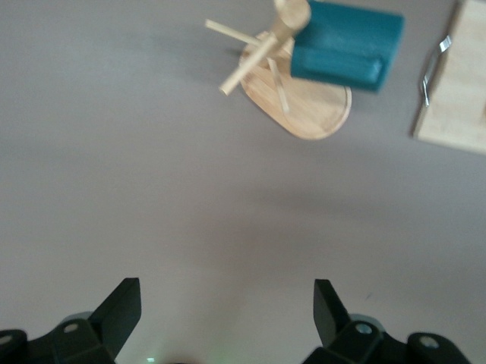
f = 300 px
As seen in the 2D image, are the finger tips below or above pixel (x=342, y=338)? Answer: above
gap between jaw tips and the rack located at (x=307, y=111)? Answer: 434 millimetres
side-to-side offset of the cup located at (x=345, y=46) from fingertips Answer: 101 millimetres right
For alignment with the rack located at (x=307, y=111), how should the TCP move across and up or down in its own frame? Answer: 121 millimetres right; 163 millimetres up
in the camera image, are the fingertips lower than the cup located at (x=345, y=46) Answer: yes
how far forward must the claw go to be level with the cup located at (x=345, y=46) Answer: 118 millimetres
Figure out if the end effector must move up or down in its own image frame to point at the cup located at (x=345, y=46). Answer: up
